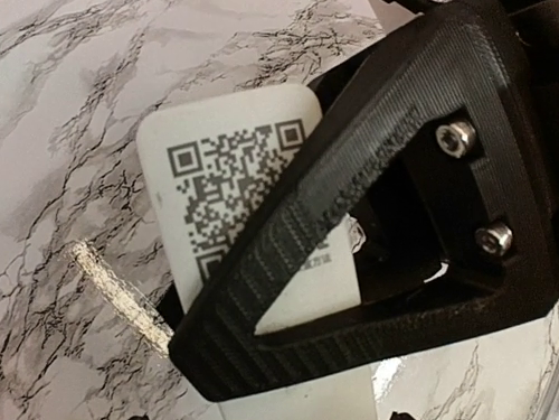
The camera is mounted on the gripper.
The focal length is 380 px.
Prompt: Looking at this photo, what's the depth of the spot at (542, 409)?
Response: 22.0 centimeters

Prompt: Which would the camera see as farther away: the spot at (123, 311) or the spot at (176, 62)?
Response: the spot at (176, 62)

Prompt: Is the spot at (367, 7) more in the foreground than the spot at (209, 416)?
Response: no

